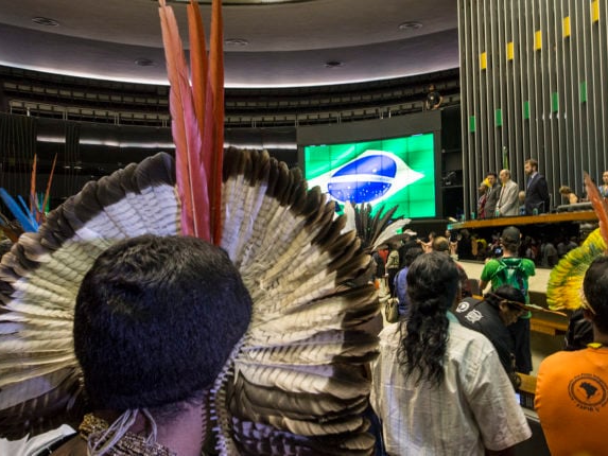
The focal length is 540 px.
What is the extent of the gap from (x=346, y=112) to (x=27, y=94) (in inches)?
268

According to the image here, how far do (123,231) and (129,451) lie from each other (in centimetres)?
26

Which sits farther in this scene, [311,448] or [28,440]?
[28,440]

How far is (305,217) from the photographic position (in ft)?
2.19

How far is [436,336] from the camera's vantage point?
162 cm

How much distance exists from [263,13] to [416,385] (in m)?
9.63

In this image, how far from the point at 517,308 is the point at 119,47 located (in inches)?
443

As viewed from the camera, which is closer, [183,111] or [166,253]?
[166,253]

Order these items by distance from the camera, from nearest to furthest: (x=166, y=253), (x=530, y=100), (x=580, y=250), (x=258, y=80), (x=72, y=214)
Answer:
(x=166, y=253)
(x=72, y=214)
(x=580, y=250)
(x=530, y=100)
(x=258, y=80)

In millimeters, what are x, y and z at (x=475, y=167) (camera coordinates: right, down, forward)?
(3285, -1166, 10164)

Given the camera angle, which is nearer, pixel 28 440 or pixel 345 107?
pixel 28 440

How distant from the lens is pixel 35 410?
26.0 inches

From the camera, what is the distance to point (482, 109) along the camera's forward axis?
32.8 ft

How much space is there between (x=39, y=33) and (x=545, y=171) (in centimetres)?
991

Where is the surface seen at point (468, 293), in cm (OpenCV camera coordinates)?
(118, 47, 382)

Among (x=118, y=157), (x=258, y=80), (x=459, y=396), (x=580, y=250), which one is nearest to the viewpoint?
(x=459, y=396)

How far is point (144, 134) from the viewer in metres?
11.4

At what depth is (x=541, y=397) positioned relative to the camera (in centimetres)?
140

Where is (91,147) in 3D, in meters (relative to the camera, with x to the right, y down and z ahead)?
(-4.25, -1.61, 11.16)

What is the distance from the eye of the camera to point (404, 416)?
5.45ft

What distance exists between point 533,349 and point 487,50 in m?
7.19

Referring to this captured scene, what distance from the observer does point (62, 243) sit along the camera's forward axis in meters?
0.68

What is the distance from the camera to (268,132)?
492 inches
